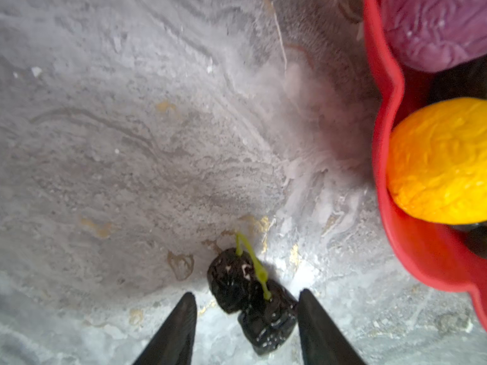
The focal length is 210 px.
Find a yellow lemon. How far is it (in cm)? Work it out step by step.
Pixel: (472, 157)
Edge pixels: (471, 98), (471, 222)
Size in pixels = 222 - 98 = 124 px
Actual size ≈ 4.8 cm
Distance from the camera = focal length × actual size / size in pixels = 210 × 4.8 / 124 = 8.1 cm
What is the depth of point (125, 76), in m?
0.096
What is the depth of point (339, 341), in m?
0.065
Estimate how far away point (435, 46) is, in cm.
8.6
